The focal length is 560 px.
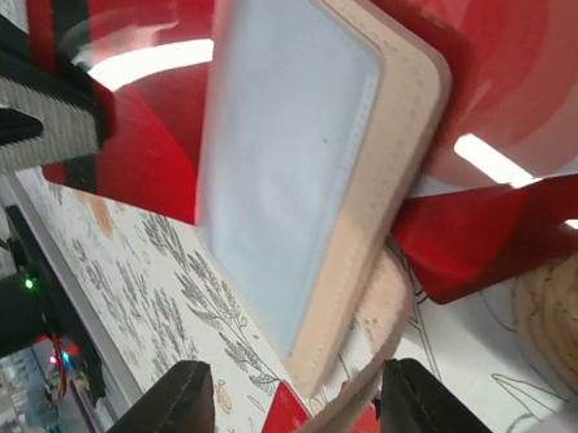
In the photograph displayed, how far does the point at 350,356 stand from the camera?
0.133 meters

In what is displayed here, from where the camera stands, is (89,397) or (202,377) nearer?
(202,377)

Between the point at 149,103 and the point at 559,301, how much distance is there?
0.109 metres

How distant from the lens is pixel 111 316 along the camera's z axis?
352 millimetres

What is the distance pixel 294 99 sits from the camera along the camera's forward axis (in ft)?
0.361

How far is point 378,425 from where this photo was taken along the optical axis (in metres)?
0.131

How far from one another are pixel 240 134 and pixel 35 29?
6.3 centimetres

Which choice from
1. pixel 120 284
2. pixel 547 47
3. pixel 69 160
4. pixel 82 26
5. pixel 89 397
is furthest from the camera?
pixel 89 397

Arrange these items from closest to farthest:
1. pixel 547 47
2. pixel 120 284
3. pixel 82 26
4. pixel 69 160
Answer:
pixel 547 47
pixel 82 26
pixel 69 160
pixel 120 284

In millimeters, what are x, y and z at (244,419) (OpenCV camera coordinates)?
(-17, 76, 213)

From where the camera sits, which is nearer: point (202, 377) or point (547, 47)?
point (547, 47)

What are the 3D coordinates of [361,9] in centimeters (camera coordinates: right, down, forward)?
(1.2, -3.4, 9.0)

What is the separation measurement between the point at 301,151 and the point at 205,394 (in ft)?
0.164

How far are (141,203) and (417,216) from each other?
0.095 meters

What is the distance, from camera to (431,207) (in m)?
0.097

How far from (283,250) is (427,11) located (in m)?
0.066

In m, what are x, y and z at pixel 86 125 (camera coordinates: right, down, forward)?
(-0.055, -0.025, 0.151)

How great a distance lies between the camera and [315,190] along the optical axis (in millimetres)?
114

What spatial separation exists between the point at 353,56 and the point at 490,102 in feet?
0.082

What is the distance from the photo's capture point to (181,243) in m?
0.205

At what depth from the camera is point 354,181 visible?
0.103 metres

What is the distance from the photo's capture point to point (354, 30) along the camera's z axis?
0.300 ft

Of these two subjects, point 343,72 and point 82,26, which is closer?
point 343,72
